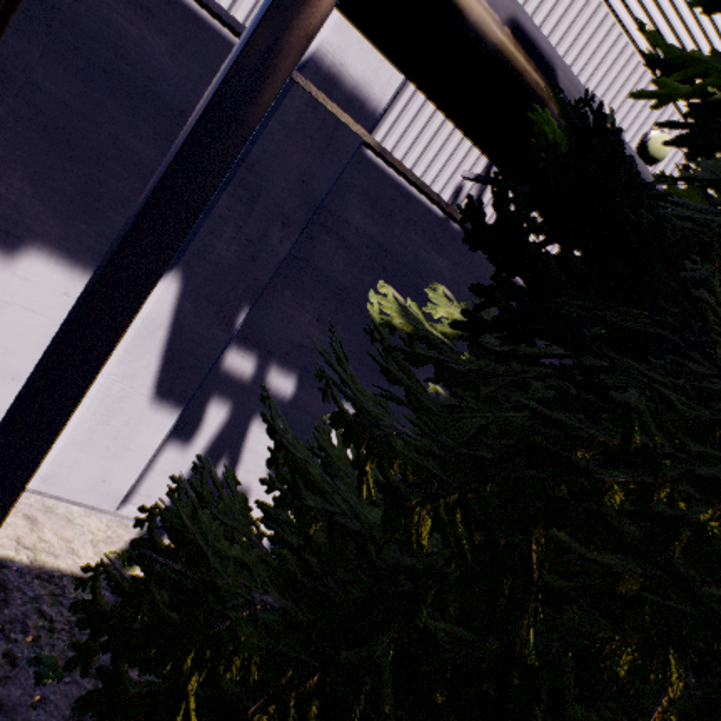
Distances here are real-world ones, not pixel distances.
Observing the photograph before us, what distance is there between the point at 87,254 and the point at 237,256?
1448mm

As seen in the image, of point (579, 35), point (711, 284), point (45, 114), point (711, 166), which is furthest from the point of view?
point (579, 35)

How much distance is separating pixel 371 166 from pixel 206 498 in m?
4.02

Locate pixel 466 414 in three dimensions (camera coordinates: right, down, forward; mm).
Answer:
(573, 284, 3019)

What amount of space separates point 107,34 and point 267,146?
1653 millimetres

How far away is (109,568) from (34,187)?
3341 millimetres

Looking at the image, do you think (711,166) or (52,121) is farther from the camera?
(52,121)

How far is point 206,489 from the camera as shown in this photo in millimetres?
3414

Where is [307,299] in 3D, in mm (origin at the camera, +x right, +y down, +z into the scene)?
(-632, -734, 6186)

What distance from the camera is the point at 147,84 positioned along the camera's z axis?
457cm

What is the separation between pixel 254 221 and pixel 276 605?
12.3 feet

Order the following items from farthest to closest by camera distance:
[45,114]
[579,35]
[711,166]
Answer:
[579,35] > [45,114] > [711,166]

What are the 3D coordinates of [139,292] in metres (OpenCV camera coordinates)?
(-0.79, -0.24, 1.83)

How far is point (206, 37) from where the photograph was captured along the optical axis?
4.59m

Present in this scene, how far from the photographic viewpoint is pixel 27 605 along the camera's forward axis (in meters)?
4.55

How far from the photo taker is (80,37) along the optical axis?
13.8ft

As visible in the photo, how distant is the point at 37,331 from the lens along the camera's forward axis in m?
5.11

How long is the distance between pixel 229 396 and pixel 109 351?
450 centimetres

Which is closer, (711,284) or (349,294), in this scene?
(711,284)

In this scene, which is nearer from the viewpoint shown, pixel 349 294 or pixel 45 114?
pixel 45 114

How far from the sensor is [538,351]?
326cm

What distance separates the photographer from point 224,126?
5.60ft

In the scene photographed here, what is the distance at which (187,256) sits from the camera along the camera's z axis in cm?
519
